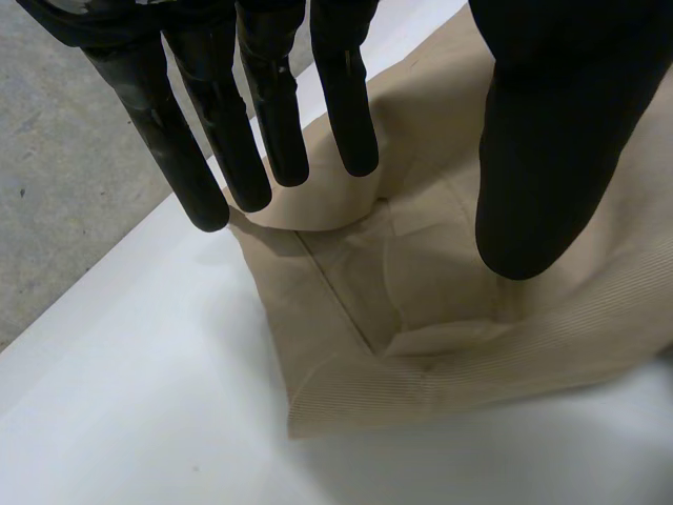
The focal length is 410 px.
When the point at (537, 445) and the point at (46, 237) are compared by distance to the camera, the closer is the point at (537, 445).
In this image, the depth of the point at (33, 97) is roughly 16 inches.
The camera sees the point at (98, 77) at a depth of 17 inches.
